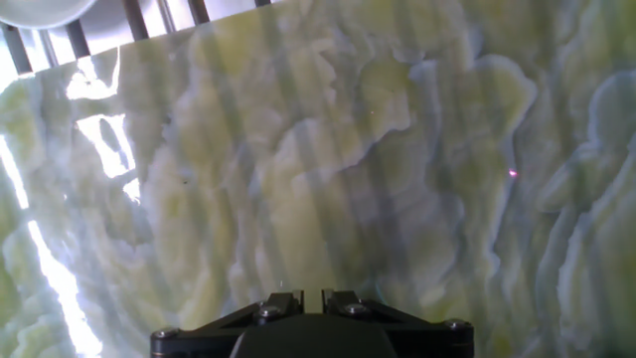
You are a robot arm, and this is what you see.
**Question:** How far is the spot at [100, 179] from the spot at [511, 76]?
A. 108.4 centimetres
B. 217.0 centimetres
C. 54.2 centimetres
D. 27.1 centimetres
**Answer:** D. 27.1 centimetres

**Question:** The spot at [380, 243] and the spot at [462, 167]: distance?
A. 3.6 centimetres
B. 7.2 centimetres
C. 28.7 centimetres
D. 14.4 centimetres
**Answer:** B. 7.2 centimetres

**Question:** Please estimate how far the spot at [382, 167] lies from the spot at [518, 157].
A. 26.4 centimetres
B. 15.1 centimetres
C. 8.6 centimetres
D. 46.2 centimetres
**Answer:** C. 8.6 centimetres

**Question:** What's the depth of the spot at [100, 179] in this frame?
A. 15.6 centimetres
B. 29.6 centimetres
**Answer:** B. 29.6 centimetres

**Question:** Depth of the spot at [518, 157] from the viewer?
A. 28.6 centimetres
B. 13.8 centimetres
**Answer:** A. 28.6 centimetres

